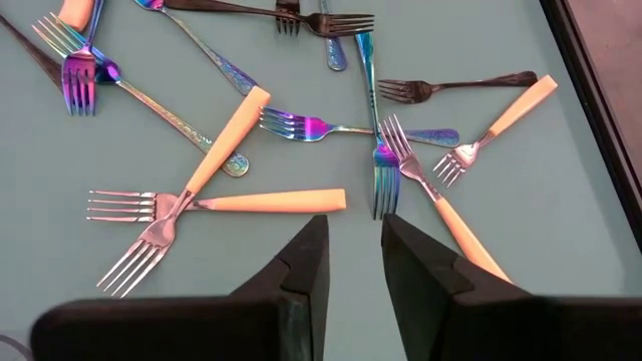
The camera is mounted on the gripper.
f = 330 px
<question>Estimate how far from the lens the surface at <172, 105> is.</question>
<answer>29.1 cm</answer>
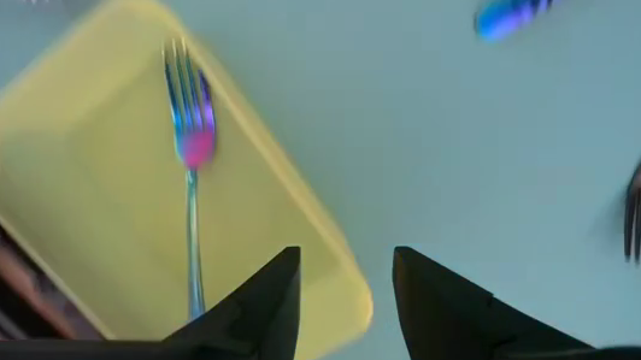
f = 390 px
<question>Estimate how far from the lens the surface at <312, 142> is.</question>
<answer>23.5 cm</answer>
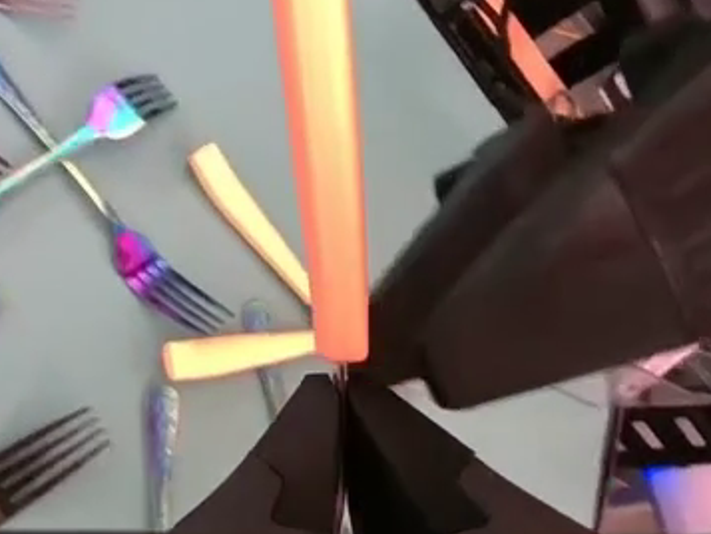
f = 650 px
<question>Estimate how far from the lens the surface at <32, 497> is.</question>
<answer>24.7 cm</answer>
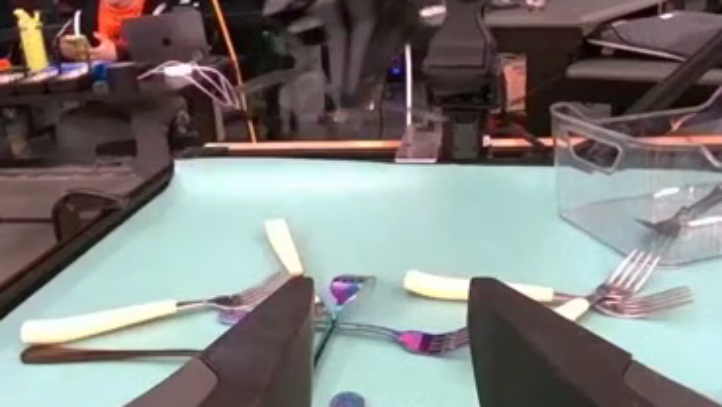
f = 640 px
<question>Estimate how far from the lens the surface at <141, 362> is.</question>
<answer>42.5 cm</answer>
